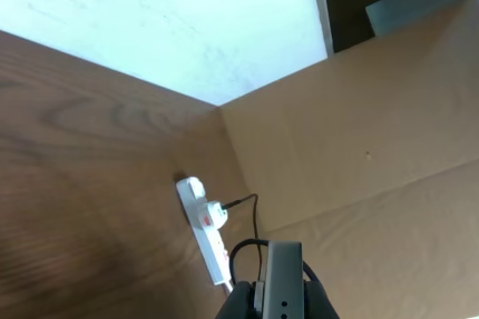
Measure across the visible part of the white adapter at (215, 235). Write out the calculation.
True span ≈ 19.1 cm
Edges: (192, 177), (229, 270)
Apparent span = √((229 - 192)² + (270 - 177)²) = 100 px
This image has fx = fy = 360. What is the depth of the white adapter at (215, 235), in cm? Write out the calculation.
Distance from the camera = focal length × true span / apparent span = 360 × 19.1 / 100 = 68.8 cm
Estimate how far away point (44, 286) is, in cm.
34.1
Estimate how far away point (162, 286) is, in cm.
51.6
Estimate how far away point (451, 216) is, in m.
0.95
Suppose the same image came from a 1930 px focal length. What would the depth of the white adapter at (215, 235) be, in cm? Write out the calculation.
Distance from the camera = focal length × true span / apparent span = 1930 × 19.1 / 100 = 368.6 cm
